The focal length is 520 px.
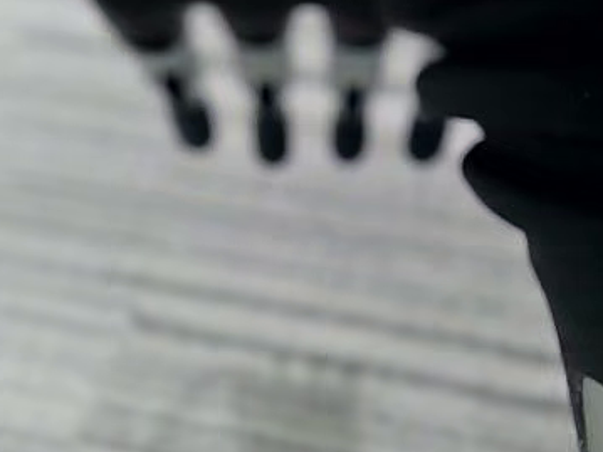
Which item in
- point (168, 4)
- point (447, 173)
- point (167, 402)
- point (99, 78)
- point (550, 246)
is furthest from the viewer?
point (99, 78)

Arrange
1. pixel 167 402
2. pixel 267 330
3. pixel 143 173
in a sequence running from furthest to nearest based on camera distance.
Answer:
pixel 143 173
pixel 267 330
pixel 167 402

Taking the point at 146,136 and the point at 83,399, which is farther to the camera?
the point at 146,136

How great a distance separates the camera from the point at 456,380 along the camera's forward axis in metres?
0.331

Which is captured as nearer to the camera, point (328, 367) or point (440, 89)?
point (440, 89)

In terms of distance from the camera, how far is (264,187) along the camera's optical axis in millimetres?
452

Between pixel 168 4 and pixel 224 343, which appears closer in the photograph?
pixel 168 4

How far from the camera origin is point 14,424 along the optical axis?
345 millimetres

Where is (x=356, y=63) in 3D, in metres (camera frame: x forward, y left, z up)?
(0.158, -0.017, 0.048)

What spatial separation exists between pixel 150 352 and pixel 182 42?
27.8 centimetres

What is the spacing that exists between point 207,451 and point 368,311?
0.138 m

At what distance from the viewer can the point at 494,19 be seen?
0.225 feet

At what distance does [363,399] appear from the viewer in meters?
0.330

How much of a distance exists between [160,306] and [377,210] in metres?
0.182

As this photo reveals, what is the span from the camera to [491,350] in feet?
1.115

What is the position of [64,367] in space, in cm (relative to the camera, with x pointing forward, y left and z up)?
(36.6, 16.0, -9.7)

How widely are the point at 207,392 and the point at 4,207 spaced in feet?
0.840

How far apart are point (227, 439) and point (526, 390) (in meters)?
0.191

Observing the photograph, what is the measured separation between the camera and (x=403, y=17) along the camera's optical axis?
0.079 meters

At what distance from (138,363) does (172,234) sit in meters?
0.111

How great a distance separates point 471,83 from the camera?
76 millimetres

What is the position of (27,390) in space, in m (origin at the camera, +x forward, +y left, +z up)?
(0.358, 0.180, -0.110)

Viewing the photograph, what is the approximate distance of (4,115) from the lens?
1.781 feet
